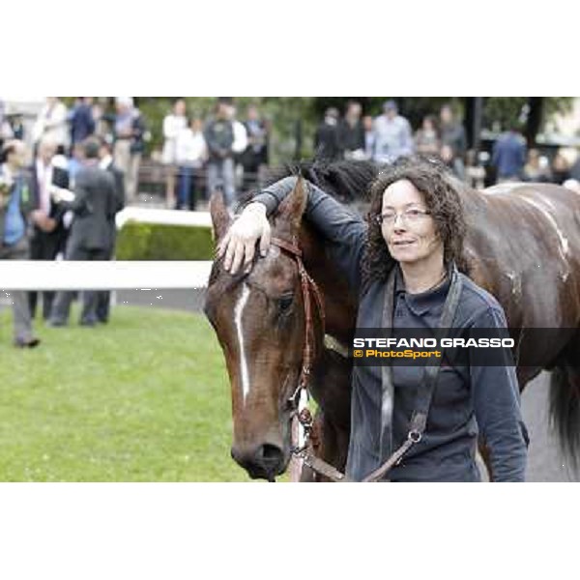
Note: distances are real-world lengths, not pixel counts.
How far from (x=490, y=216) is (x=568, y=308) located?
766 millimetres

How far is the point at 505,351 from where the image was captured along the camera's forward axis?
11.9 ft

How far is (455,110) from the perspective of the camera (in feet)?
78.9

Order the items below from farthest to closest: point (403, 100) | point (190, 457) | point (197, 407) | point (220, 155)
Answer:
point (403, 100), point (220, 155), point (197, 407), point (190, 457)

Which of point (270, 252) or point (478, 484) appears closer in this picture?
point (478, 484)

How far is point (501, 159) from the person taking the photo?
2003cm

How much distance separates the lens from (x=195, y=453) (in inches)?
324

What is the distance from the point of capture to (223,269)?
13.0ft

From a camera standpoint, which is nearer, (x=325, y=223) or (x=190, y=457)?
(x=325, y=223)

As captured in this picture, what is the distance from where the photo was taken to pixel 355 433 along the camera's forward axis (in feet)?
13.3

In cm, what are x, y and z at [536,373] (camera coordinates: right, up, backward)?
(119, -40, -614)

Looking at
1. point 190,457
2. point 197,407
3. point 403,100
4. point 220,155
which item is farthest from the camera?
point 403,100

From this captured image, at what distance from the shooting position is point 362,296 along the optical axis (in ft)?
13.3

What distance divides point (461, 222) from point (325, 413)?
1464 mm

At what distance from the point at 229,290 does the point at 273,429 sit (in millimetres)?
447

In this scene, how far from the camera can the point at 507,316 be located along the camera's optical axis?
552 cm

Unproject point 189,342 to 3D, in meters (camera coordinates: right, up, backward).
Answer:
(-1.01, -0.53, -12.88)

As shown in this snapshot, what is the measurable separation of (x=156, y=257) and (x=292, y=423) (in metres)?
12.7

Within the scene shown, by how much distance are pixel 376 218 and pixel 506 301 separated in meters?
1.71

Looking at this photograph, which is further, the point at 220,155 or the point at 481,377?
the point at 220,155

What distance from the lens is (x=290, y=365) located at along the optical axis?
4047mm

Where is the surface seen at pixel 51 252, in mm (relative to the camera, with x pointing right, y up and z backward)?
(-2819, 440, -15125)

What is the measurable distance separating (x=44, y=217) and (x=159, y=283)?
6.44 m
